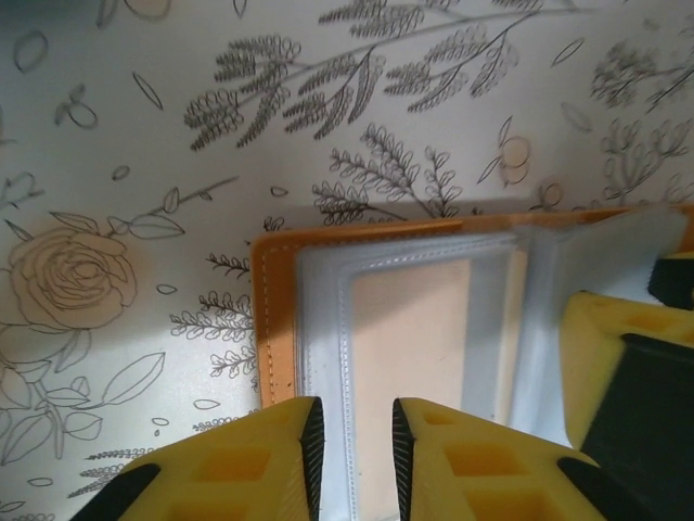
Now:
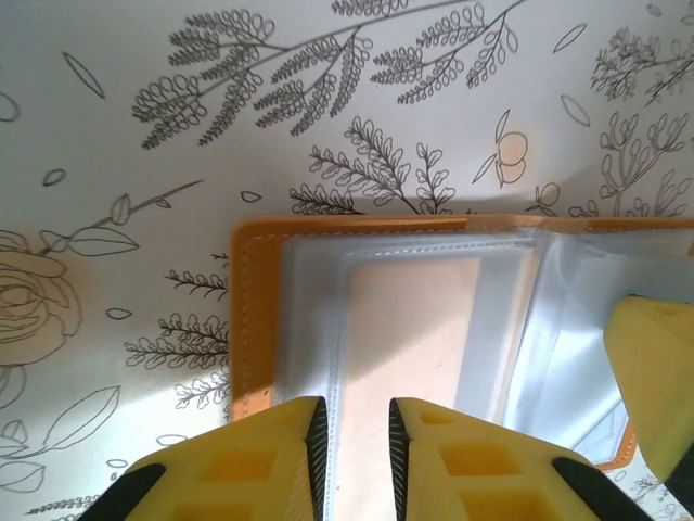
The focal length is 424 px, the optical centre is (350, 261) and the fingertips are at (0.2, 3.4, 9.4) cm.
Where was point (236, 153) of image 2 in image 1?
[266, 156]
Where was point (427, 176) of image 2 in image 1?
[435, 176]
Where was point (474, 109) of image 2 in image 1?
[478, 116]
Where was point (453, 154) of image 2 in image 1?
[459, 157]
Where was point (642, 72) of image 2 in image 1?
[642, 81]
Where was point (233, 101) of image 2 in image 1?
[266, 110]
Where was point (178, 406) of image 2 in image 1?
[213, 374]
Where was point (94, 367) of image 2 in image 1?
[145, 334]
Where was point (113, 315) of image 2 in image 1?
[162, 290]
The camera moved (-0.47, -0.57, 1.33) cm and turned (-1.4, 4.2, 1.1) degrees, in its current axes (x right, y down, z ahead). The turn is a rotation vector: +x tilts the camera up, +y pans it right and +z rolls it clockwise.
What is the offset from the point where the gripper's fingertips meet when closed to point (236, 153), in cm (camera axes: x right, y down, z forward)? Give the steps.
In image 1: (266, 156)
Lens distortion: small
With the camera's turn undone = (266, 156) rotated by (1.4, -4.2, -1.1) degrees = (230, 145)
Parallax in y = 145 - 153 = -8 px, too small to triangulate
Estimated depth: about 8.7 cm
Right of the camera = (x - centre x) * depth / focal length = (236 - 350) * 8.7 / 424 = -2.3 cm
Down from the camera = (y - centre y) * depth / focal length = (153 - 261) * 8.7 / 424 = -2.2 cm
Offset = (right, down, depth) - fingertips = (-2.3, -2.2, 8.7) - (0.2, 3.4, 9.4) = (-2.5, -5.6, -0.7) cm
Between the fingers? no
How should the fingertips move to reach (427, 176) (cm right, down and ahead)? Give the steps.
In image 1: (435, 176)
Lens distortion: small
With the camera's turn undone = (435, 176) rotated by (1.4, -4.2, -1.1) degrees = (402, 165)
Parallax in x = 402 - 427 = -25 px
Pixels from centre = 402 - 350 = 52 px
Depth = (focal length * move right - pixels from centre * move ahead) / parallax = (424 * (-0.47) - 52 * 1.33) / (-25) = (-199.28 - 69.16) / (-25) = -268.44 / (-25) = 10.7 cm
Right of the camera = (x - centre x) * depth / focal length = (427 - 350) * 10.7 / 424 = 1.9 cm
Down from the camera = (y - centre y) * depth / focal length = (176 - 261) * 10.7 / 424 = -2.1 cm
Offset = (right, down, depth) - fingertips = (1.9, -2.1, 10.7) - (0.2, 3.4, 9.4) = (1.7, -5.5, 1.3) cm
Between the fingers? no
